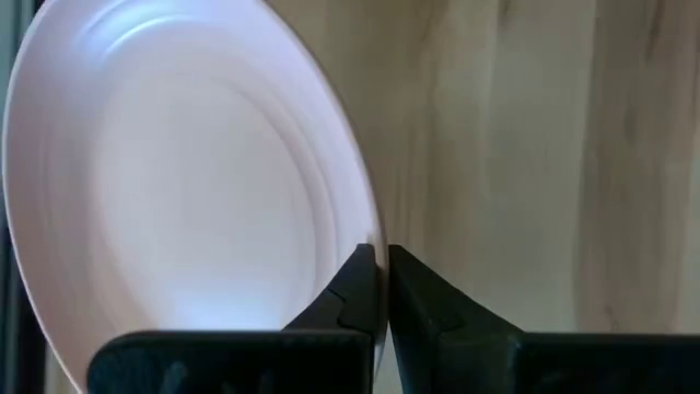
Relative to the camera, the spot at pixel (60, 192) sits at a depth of 16.8 centimeters.
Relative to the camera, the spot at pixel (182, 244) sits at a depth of 15.6 centimeters.
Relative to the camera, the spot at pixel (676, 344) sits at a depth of 3.6 centimeters.
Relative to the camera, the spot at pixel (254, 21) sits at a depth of 11.1 centimeters.
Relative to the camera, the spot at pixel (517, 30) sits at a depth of 17.5 centimeters.
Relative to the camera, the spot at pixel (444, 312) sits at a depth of 6.5 centimeters.
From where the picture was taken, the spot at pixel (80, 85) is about 15.1 centimeters away.
